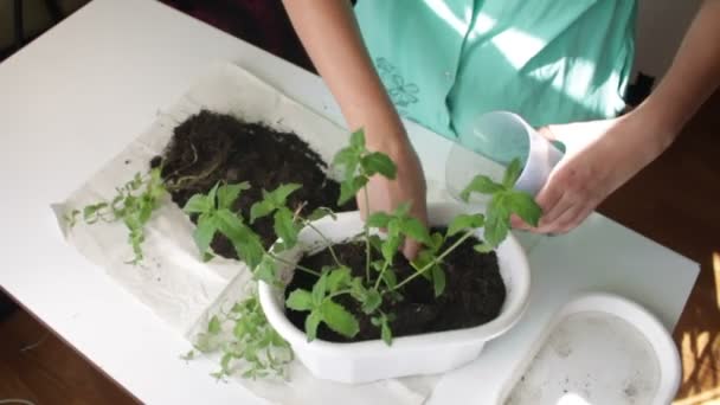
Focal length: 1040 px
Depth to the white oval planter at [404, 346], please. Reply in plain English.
The white oval planter at [404, 346] lies at roughly 1.010 m from the camera.
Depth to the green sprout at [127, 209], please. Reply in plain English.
The green sprout at [127, 209] lies at roughly 1.205 m from the camera.
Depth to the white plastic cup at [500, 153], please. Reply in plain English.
The white plastic cup at [500, 153] lies at roughly 1.208 m from the camera.
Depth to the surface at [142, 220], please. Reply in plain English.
The surface at [142, 220] lies at roughly 1.193 m from the camera.
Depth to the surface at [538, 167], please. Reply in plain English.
The surface at [538, 167] lies at roughly 1.083 m from the camera.
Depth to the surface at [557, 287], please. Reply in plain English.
The surface at [557, 287] lies at roughly 1.165 m from the camera.
